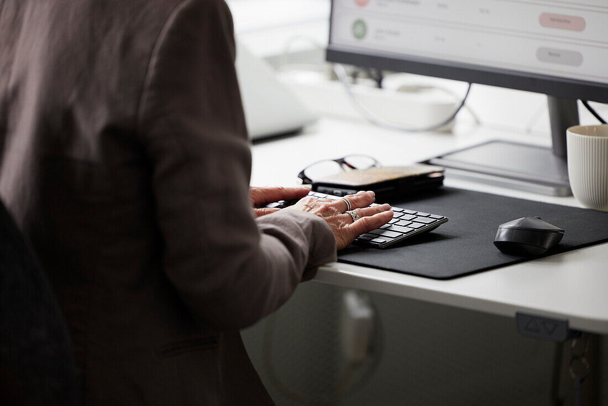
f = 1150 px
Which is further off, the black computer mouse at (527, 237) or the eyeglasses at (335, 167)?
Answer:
the eyeglasses
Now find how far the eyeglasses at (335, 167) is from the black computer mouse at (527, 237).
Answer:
0.40m
